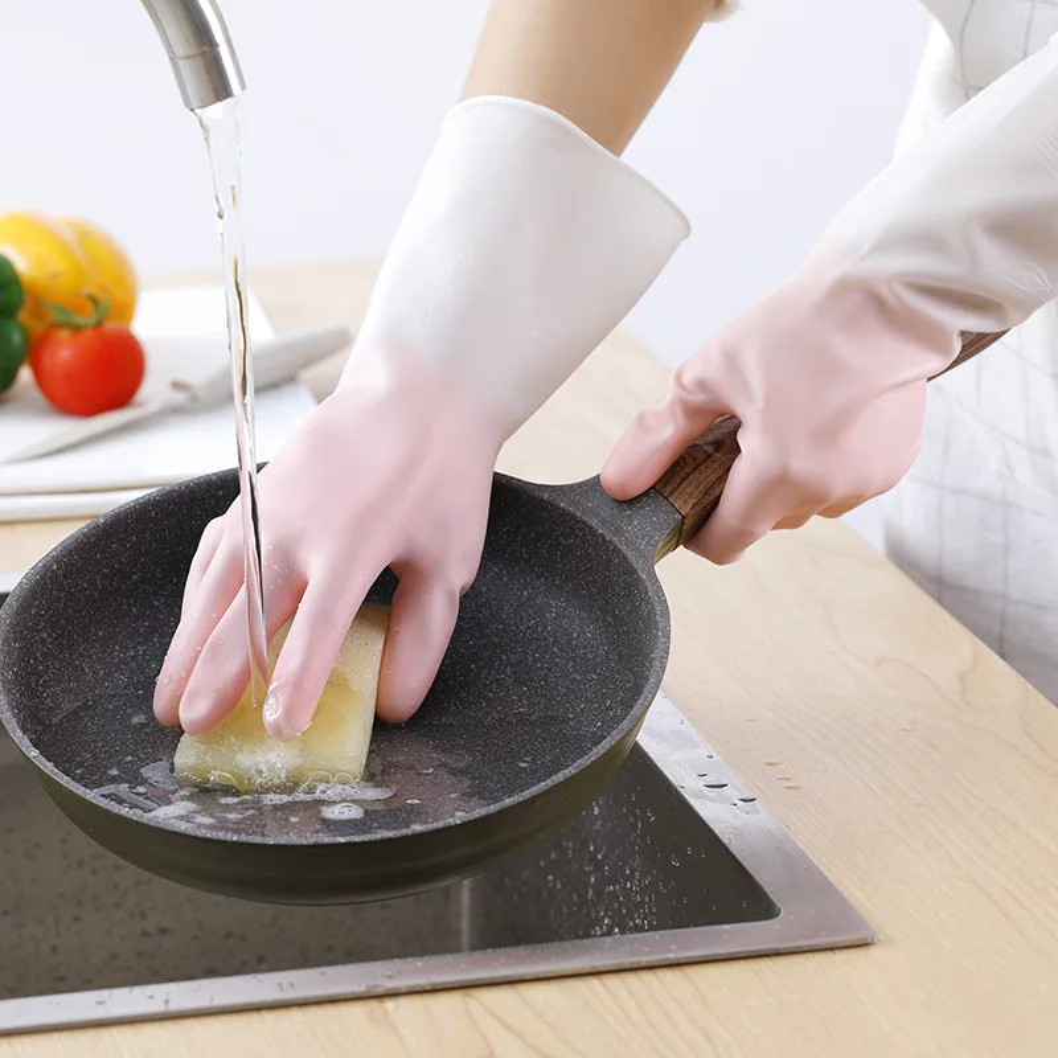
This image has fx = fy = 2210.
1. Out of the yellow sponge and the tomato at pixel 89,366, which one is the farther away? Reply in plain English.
Measured from the camera, the farther of the yellow sponge and the tomato at pixel 89,366 is the tomato.
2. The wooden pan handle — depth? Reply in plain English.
From where the picture was taken, the wooden pan handle is about 908 mm away.
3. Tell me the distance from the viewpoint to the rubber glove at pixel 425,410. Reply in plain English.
The camera sees the rubber glove at pixel 425,410 at a depth of 901 mm.
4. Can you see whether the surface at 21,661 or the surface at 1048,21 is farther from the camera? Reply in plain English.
Given the surface at 21,661 and the surface at 1048,21, the farther one from the lens is the surface at 1048,21.
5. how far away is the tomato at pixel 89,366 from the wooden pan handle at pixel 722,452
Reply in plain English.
The straight-line distance between the wooden pan handle at pixel 722,452 and the tomato at pixel 89,366 is 408 mm.
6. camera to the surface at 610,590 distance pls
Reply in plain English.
From the lens, the surface at 610,590 is about 893 mm away.
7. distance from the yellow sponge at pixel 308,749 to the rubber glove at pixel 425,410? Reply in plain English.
Straight-line distance, the yellow sponge at pixel 308,749 to the rubber glove at pixel 425,410: 158 mm.
